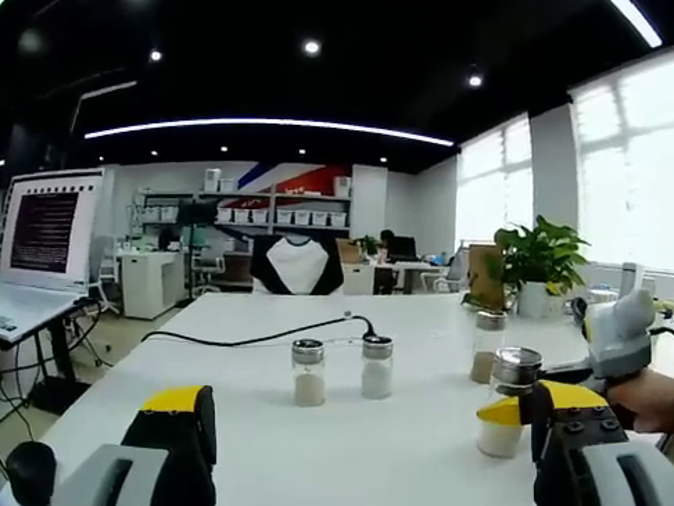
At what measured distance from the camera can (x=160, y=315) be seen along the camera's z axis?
10.048 feet

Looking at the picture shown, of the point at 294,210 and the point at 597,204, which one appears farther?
the point at 294,210

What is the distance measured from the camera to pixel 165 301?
3.276m

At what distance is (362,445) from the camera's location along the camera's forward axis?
278mm

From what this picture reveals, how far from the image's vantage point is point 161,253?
322.2 cm

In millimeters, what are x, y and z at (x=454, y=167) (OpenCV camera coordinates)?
(1877, -1424, 4335)

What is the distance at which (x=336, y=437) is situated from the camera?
295 millimetres

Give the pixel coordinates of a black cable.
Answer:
(255,340)

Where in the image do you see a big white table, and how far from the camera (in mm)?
(339, 444), 282 mm

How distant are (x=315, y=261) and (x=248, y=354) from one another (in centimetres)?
94.2

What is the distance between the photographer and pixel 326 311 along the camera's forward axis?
0.959m

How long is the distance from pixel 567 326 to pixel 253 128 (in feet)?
16.283

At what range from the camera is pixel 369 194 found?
539.2 centimetres

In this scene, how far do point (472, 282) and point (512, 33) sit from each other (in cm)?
228.6

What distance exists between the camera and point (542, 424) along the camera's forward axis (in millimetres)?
71

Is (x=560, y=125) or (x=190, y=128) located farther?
(x=190, y=128)

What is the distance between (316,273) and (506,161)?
9.865 feet

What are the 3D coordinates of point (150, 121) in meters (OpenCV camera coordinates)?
(-2.938, -1.996, 3.470)

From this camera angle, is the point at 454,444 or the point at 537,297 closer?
the point at 454,444
